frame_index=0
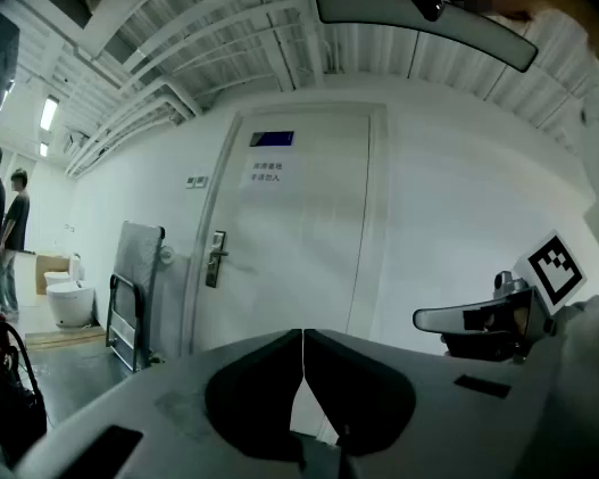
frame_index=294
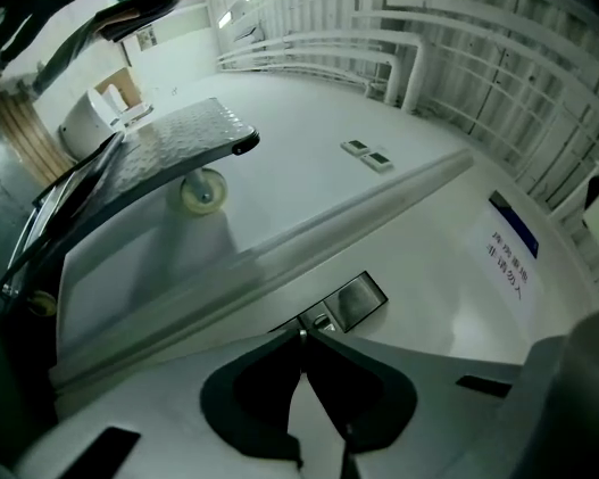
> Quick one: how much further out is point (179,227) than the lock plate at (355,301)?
about 15.2 centimetres
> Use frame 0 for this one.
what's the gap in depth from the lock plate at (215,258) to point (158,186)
about 29.9 centimetres
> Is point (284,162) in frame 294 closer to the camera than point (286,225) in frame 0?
yes
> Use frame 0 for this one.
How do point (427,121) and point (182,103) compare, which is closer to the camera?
point (427,121)
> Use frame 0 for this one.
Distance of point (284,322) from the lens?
about 79.3 centimetres
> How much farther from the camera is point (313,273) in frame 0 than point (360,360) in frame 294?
75.0 centimetres
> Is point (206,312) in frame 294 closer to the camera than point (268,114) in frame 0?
yes
